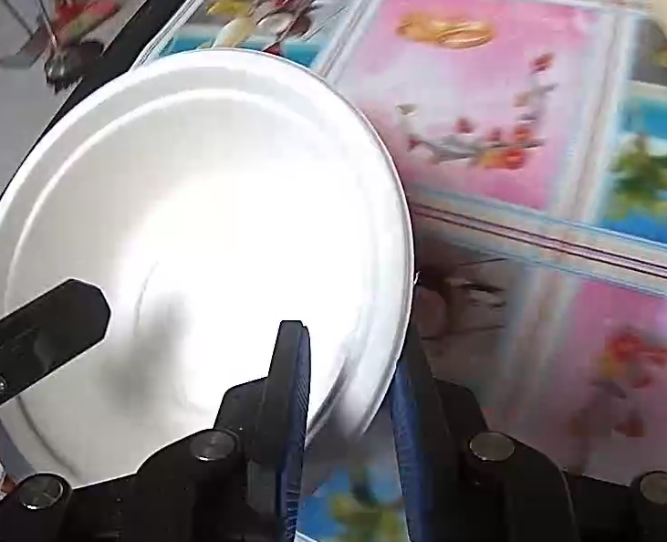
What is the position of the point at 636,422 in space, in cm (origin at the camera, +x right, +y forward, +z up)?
(10.9, 17.9, -5.9)

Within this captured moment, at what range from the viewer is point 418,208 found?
24.7 centimetres

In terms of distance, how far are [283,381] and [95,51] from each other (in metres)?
2.061

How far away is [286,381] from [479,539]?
0.045m

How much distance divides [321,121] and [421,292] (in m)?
0.106

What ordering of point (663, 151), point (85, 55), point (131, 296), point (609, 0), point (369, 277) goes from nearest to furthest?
point (369, 277), point (131, 296), point (663, 151), point (609, 0), point (85, 55)

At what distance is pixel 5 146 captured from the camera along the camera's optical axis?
5.811 ft

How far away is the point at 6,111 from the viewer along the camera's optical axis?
6.184 ft

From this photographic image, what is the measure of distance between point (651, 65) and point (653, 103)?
2.6 cm

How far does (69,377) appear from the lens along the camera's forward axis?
166 millimetres

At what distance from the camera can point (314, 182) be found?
160 mm

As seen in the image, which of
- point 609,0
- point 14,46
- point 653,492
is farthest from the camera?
point 14,46

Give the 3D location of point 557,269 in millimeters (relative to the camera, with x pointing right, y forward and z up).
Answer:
(90, 214, -1)

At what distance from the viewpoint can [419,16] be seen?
30.0 cm

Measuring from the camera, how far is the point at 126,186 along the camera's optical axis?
18.4 centimetres

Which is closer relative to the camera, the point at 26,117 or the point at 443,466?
the point at 443,466

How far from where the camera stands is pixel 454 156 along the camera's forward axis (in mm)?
253

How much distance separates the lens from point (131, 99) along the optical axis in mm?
174

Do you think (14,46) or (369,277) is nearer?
(369,277)

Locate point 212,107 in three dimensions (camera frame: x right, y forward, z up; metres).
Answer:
(-0.039, 0.170, 0.051)

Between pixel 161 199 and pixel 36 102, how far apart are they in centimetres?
203.5

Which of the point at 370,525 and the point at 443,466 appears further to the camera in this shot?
the point at 370,525

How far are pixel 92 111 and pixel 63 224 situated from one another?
41mm
